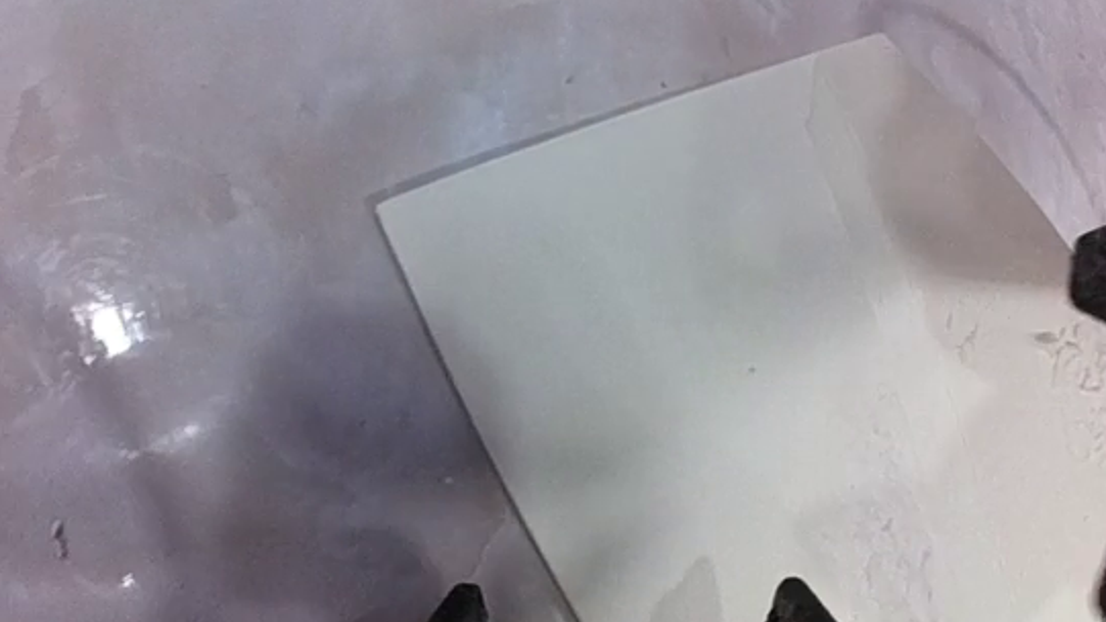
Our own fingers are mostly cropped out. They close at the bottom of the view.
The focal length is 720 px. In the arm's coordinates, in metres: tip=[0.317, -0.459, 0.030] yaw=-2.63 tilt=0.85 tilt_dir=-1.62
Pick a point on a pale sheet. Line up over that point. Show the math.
Pale sheet: at (761, 336)
Spot straight below the gripper: (570, 588)
Offset right in the picture ≈ 0.041 m
Offset up in the picture ≈ 0.043 m
Picture right, in the arm's axes = (cos(yaw), sin(yaw)) = (cos(-2.63), sin(-2.63)) = (-0.872, -0.490)
Picture up, in the arm's axes = (-sin(yaw), cos(yaw)) = (0.490, -0.872)
Move = offset right * picture right + offset up * picture up = 0.041 * (-0.872, -0.490) + 0.043 * (0.490, -0.872) = (-0.015, -0.058) m
Target = tip + move = (0.317, -0.459) + (-0.015, -0.058) = (0.302, -0.517) m
Distance to move = sqrt((-0.015)^2 + (-0.058)^2) = 0.060 m
Lined up before moving (within 0.02 m)? 0.060 >= 0.02, so no
